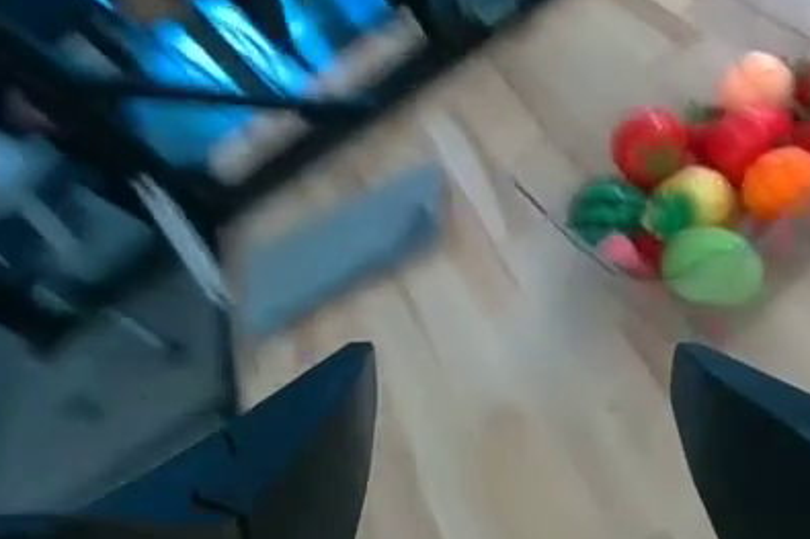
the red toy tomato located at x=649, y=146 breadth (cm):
5.6
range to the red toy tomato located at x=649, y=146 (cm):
47.9
